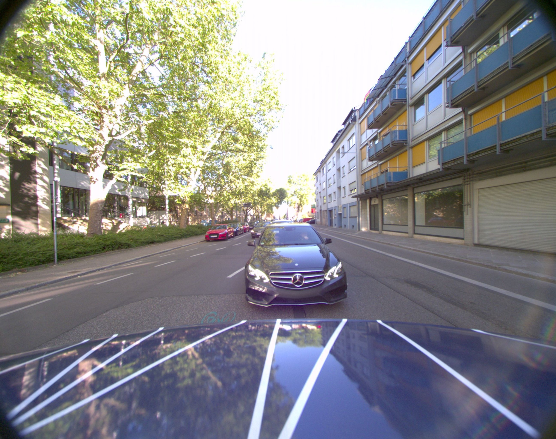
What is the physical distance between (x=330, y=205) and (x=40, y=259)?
32946mm

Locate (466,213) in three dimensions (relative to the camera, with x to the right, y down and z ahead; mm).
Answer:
(8720, -387, 9084)

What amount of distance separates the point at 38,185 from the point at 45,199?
3.30ft

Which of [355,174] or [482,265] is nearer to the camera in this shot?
[482,265]

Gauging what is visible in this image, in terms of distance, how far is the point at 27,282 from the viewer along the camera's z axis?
5936 mm

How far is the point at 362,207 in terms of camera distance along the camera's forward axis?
20853 millimetres

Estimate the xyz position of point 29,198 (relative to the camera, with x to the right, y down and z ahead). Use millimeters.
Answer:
(-16627, -1539, 13001)

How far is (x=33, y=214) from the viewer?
1320cm

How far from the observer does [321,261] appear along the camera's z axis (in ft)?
12.2

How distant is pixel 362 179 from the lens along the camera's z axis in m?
20.7

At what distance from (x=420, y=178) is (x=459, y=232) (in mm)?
3338

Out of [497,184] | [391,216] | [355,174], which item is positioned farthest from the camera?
[355,174]

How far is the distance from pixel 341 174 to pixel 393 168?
1276cm

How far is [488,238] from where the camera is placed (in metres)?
8.29

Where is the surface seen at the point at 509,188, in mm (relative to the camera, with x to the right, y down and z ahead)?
(8841, -1271, 7496)

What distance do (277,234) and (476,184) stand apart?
32.1 ft

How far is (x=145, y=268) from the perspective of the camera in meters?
7.67

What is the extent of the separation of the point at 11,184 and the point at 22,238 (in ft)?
27.7

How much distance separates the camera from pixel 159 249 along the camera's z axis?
12324 millimetres

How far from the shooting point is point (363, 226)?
824 inches

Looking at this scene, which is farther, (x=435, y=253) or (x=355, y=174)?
(x=355, y=174)

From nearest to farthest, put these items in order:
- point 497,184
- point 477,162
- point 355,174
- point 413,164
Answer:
point 477,162 < point 497,184 < point 413,164 < point 355,174
